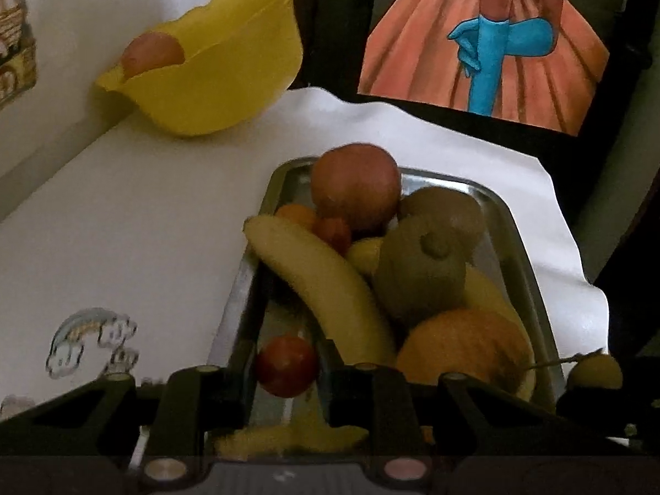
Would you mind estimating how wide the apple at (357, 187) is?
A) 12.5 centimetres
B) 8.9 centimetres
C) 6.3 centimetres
C
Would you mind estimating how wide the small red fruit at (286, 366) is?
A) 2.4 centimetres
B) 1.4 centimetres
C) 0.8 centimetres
A
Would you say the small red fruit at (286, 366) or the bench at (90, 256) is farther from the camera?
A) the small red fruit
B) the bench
B
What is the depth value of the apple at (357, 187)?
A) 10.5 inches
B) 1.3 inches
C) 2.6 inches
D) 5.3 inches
A
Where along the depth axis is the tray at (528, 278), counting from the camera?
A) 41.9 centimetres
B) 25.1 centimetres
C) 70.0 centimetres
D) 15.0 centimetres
B
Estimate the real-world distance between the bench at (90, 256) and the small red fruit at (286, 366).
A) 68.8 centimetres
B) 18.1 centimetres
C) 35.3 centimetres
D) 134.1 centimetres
B
